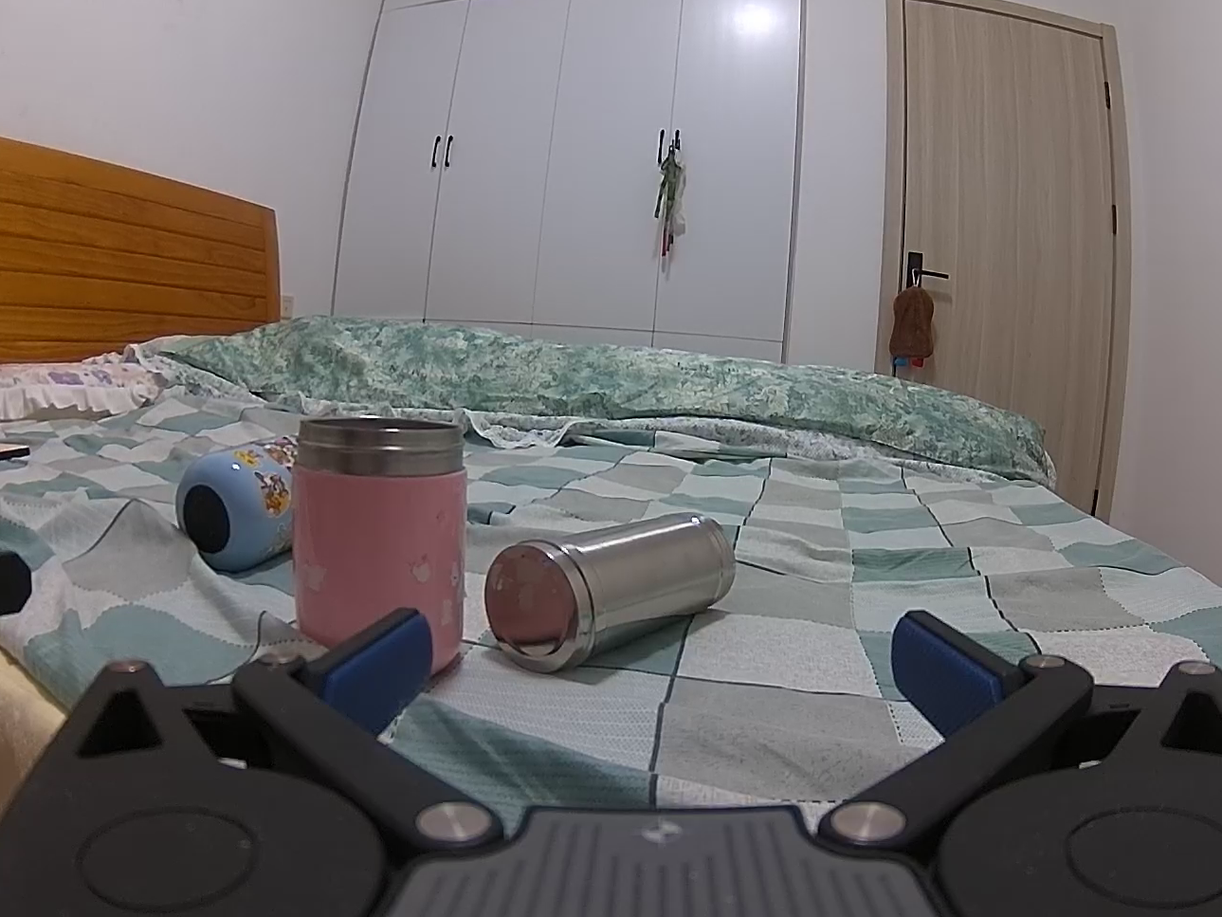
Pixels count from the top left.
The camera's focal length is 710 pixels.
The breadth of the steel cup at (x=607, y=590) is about 2.3 inches.
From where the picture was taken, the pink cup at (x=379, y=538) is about 10.8 inches away.
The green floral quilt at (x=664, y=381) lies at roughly 46.0 inches from the camera.
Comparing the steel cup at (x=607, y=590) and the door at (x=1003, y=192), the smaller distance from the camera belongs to the steel cup.
